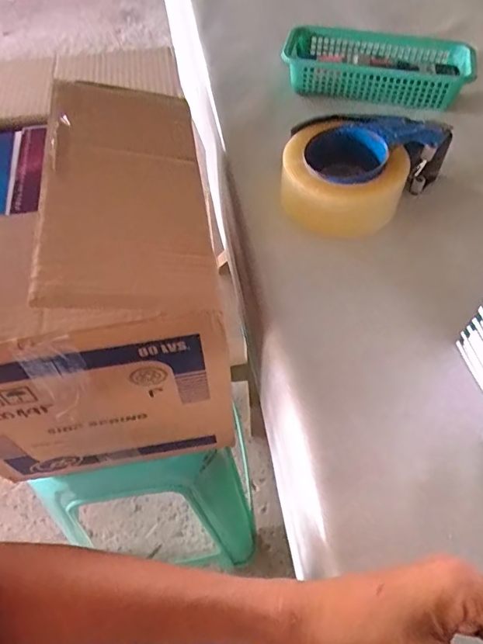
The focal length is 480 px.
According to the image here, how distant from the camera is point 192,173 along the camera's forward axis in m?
0.438

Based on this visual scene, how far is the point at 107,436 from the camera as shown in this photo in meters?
0.508

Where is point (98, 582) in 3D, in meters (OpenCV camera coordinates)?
(-0.085, 0.155, 0.284)

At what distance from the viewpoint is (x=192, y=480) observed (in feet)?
2.102

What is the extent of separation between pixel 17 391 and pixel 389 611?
32.0cm

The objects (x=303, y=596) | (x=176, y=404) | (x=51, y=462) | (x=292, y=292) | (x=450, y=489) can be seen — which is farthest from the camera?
(x=51, y=462)

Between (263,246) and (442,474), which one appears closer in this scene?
(442,474)

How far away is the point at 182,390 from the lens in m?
0.450

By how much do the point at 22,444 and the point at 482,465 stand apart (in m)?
0.420

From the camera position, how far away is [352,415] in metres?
0.362

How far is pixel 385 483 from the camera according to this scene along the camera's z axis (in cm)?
33.3

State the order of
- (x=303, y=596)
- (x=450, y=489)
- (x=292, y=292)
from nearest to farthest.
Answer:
(x=303, y=596)
(x=450, y=489)
(x=292, y=292)

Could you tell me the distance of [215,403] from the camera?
48.2cm

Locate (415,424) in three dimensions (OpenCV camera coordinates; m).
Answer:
(0.130, 0.076, 0.357)

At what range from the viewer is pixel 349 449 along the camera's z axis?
34.7cm

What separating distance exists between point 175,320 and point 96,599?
0.190 metres

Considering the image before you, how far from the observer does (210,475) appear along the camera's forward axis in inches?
25.38

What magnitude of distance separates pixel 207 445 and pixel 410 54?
0.525 meters

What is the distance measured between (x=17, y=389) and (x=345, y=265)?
0.997 feet

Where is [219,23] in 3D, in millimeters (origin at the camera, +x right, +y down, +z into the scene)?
(-30, -399, 639)

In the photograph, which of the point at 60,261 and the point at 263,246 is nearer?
the point at 60,261

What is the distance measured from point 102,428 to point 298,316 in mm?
237
